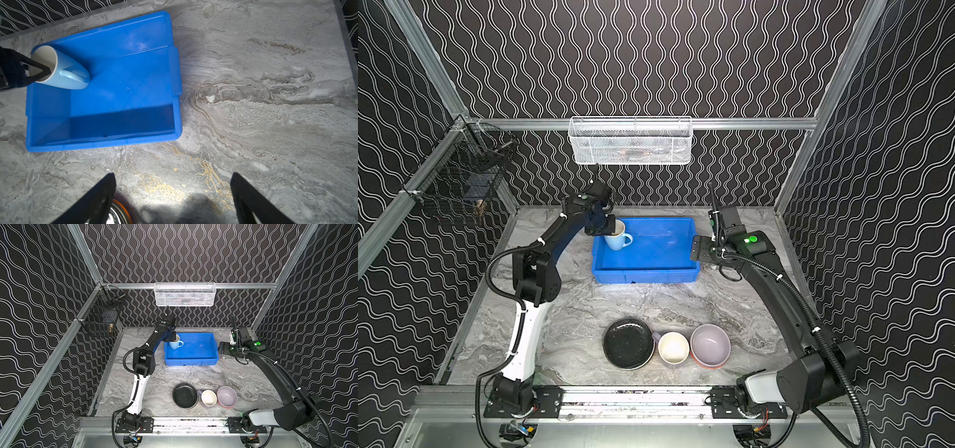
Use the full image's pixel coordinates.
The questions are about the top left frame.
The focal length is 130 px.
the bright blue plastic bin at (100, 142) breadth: 9.7 in.
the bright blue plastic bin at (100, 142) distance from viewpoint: 10.0 in.
